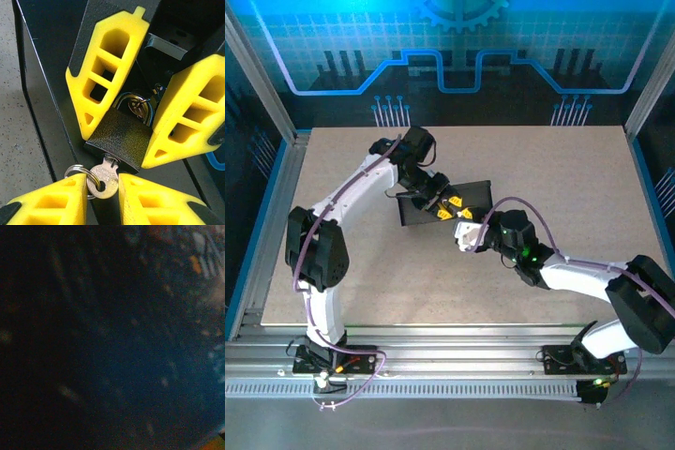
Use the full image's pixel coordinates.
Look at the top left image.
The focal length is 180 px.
Query: Can you tell if the surface at column 97, row 7 is closer to the camera than the padlock at column 121, row 136?
Result: yes
Query: the shackle at column 137, row 104 further from lens than the surface at column 203, row 83
Result: yes
Query: What's the distance between the shackle at column 137, row 104 and the surface at column 155, row 138?
Result: approximately 3.0 cm
Query: what depth is the surface at column 179, row 88 at
Result: approximately 8.4 cm
